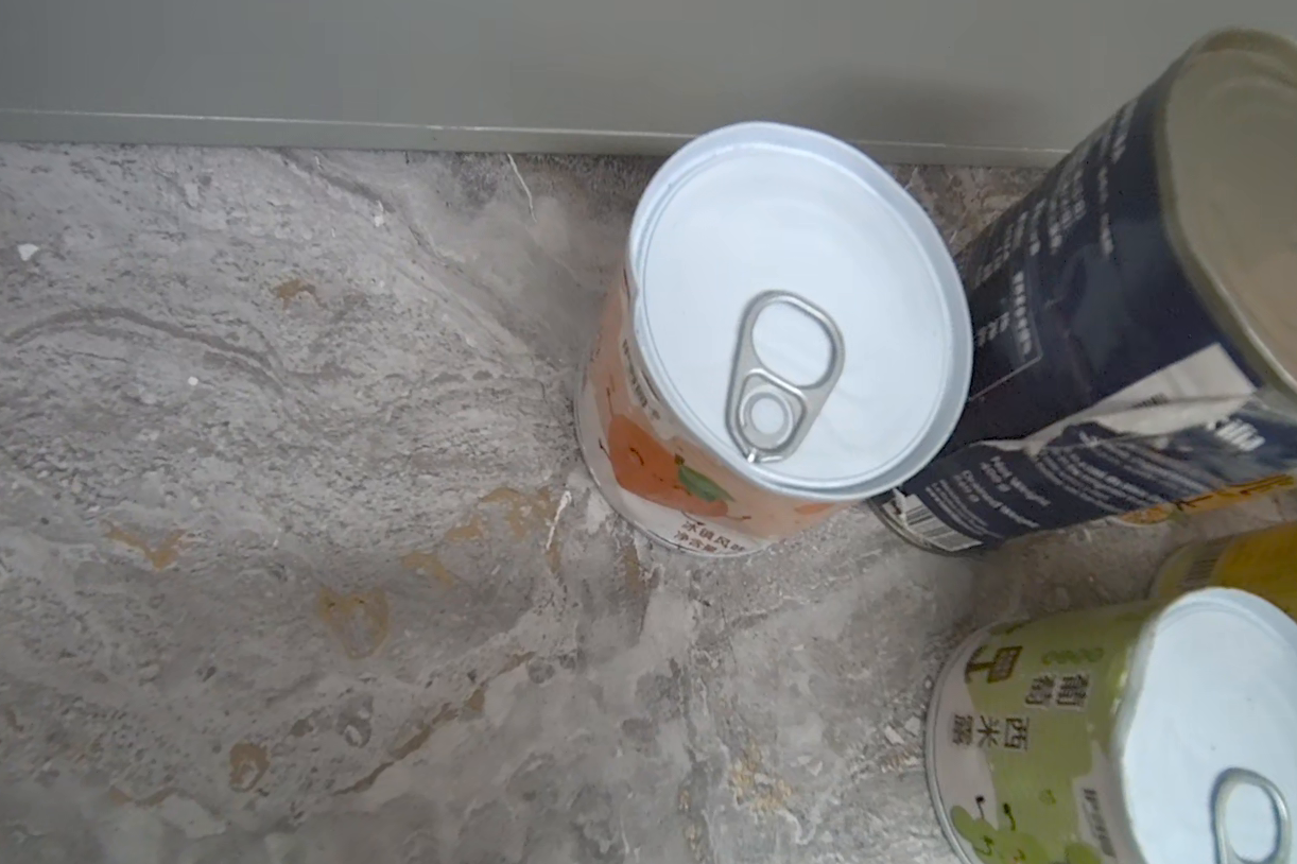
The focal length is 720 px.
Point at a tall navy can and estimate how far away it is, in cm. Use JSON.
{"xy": [1222, 312], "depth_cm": 11.2}
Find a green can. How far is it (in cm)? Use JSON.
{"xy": [1144, 737], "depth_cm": 14.7}
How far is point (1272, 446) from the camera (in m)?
0.123
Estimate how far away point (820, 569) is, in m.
0.199
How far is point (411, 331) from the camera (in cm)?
17.7
